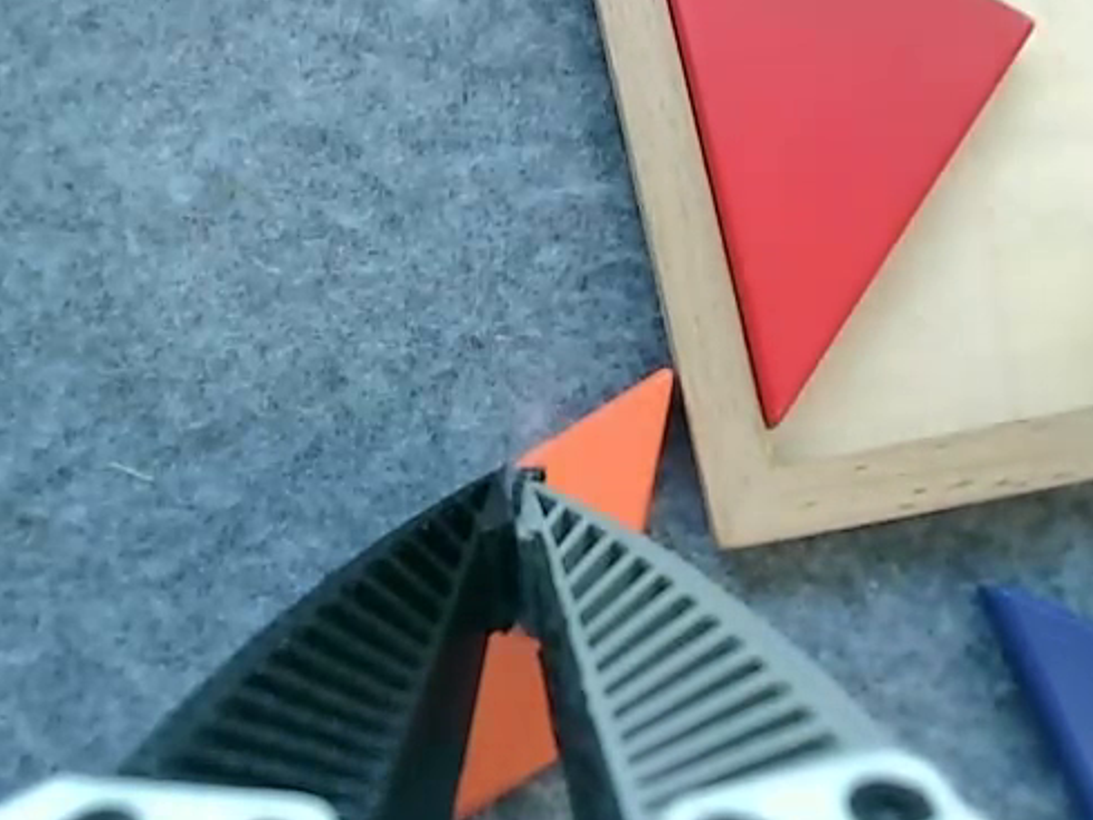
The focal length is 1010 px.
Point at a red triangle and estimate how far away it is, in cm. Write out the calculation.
Location: (846, 61)
Edges: (698, 121), (1019, 47)
Size in the image = √((1019 − 698)² + (121 − 47)²) = 329 px
True size ≈ 4.5 cm
Depth = focal length × true size / size in the image = 1010 × 4.5 / 329 = 13.8 cm
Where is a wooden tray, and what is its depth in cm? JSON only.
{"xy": [1069, 318], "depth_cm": 14.1}
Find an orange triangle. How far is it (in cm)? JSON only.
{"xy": [602, 461], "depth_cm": 13.4}
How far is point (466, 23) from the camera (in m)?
0.156
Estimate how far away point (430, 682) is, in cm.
9.3
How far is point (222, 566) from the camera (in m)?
0.142
